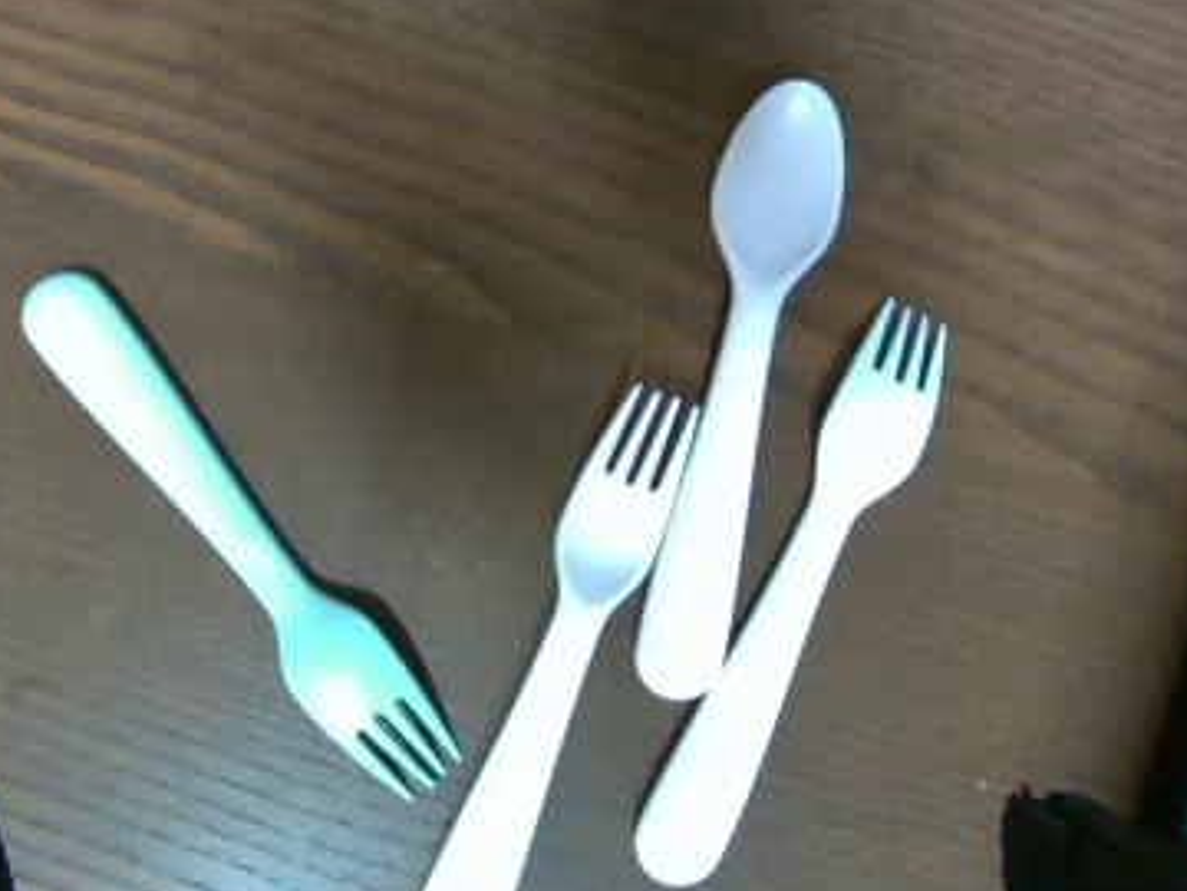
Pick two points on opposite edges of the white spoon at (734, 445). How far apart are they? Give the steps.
Real size ≈ 15.8 cm
Opposite edges: (692, 699), (796, 81)
Apparent size = √((796 - 692)² + (699 - 81)²) = 627 px
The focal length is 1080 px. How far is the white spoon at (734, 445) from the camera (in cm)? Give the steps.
Distance from the camera = focal length × real size / apparent size = 1080 × 15.8 / 627 = 27.2 cm
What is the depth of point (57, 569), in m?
0.267
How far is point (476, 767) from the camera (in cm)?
26.8
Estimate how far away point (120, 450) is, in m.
0.271
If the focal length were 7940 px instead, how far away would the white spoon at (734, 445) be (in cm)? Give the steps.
Distance from the camera = focal length × real size / apparent size = 7940 × 15.8 / 627 = 200.1 cm
